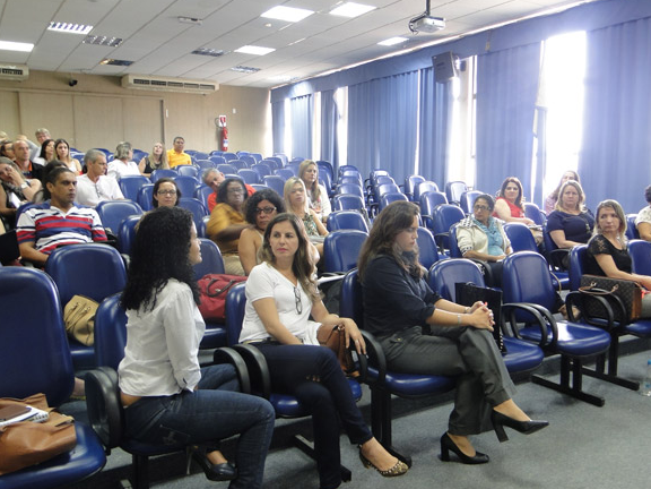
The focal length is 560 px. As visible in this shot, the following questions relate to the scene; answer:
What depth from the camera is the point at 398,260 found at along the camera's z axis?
2635 mm

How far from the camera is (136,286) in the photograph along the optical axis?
1859 millimetres

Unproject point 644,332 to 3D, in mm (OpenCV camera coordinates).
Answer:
(1887, 518, 3310)

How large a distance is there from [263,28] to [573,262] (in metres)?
6.61

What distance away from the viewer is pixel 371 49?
1033 centimetres

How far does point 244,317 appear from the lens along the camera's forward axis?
8.10ft

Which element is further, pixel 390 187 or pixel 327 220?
pixel 390 187

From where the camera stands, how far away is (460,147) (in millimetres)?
9724

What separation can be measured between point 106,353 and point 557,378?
9.36 ft

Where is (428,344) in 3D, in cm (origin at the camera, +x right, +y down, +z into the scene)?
(46, 45, 251)

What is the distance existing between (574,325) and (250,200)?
204 cm

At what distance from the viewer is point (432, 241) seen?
4177 millimetres

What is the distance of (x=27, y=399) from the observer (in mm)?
1879

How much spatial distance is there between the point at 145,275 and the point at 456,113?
8635 millimetres

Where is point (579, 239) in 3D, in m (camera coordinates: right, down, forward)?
(2.20, -0.04, 4.86)

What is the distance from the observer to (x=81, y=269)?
9.21 ft

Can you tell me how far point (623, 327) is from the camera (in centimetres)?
328

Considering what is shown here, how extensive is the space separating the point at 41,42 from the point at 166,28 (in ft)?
8.86

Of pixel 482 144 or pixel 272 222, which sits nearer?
pixel 272 222

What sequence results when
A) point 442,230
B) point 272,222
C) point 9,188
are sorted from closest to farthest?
point 272,222
point 9,188
point 442,230

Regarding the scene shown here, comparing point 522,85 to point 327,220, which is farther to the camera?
point 522,85

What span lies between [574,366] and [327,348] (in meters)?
1.82

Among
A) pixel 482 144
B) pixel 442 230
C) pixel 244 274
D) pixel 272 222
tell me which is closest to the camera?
pixel 272 222
